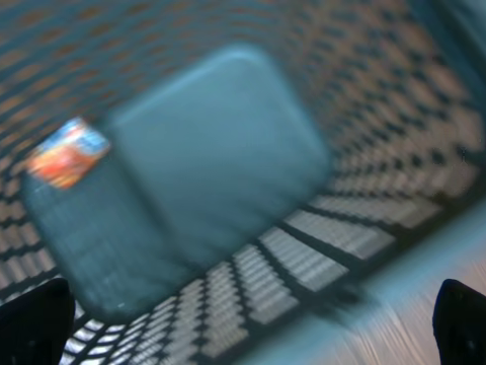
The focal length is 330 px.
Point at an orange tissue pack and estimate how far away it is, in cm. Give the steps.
Pixel: (74, 147)
Edges: (42, 179), (92, 128)
Apparent span = √((92 - 42)² + (179 - 128)²) = 71 px
Real span ≈ 7.8 cm
Depth = focal length × real span / apparent span = 330 × 7.8 / 71 = 36.3 cm
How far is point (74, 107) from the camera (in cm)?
35.7
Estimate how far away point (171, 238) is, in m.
0.406
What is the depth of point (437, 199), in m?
0.205
